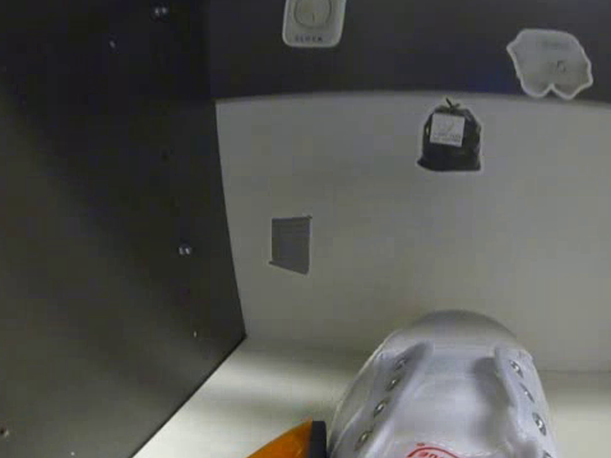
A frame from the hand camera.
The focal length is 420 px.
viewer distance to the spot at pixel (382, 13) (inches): 7
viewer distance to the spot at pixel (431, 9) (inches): 7
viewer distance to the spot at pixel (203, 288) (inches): 10
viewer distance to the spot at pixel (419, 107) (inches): 8
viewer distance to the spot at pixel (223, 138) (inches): 10
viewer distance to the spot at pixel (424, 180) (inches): 8
